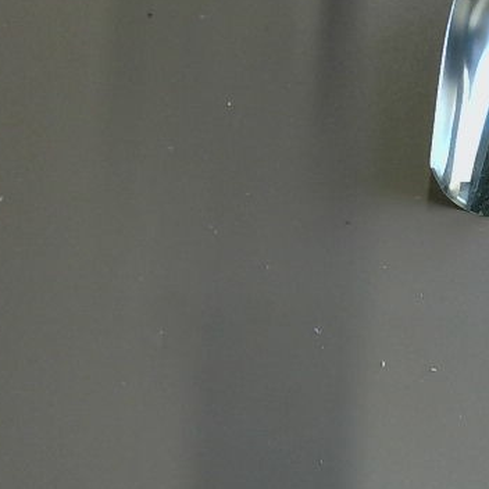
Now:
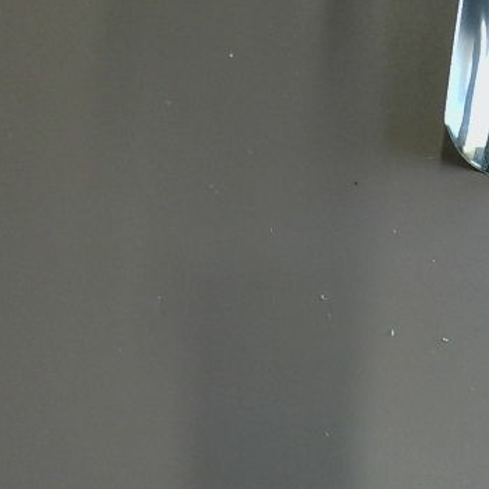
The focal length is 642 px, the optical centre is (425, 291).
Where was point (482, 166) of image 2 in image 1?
[467, 205]
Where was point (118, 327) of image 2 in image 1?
[122, 361]
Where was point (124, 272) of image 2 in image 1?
[127, 309]
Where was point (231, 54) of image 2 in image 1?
[229, 102]
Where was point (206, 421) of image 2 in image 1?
[205, 450]
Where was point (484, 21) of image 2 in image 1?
[466, 69]
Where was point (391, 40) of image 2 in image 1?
[379, 88]
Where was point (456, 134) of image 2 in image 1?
[441, 175]
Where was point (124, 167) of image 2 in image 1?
[127, 209]
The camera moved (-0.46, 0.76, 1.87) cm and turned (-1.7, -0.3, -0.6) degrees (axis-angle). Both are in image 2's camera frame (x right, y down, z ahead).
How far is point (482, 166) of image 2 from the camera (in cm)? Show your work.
Same point in image 1: (467, 205)
Lens distortion: small
With the camera's turn undone = (467, 205) rotated by (1.7, 0.3, 0.6) degrees = (472, 186)
Disparity in y = 186 - 166 = 20 px
Pixels from centre = 186 - 291 = -105 px
Depth = (focal length * move down - pixels from centre * move ahead) / disparity = (642 * 0.76 - (-105) * 1.87) / 20 = (487.92 - (-196.35)) / 20 = 684.27 / 20 = 34.2 cm
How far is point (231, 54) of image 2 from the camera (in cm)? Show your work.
Same point in image 1: (229, 102)
Lens distortion: small
With the camera's turn undone = (229, 102) rotated by (1.7, 0.3, 0.6) degrees = (233, 79)
Disparity in y = 79 - 54 = 25 px
Pixels from centre = 79 - 291 = -212 px
Depth = (focal length * move down - pixels from centre * move ahead) / disparity = (642 * 0.76 - (-212) * 1.87) / 25 = (487.92 - (-396.44)) / 25 = 884.36 / 25 = 35.4 cm
